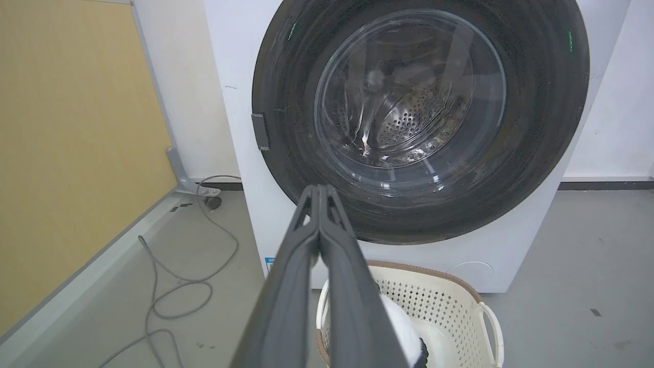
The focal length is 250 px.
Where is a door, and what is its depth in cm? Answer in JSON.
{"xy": [542, 102], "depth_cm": 35.4}
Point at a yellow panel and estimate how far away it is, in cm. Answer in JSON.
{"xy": [66, 153], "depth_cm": 64.3}
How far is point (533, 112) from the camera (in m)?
0.37
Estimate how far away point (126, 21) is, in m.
0.78
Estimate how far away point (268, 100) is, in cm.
39.1
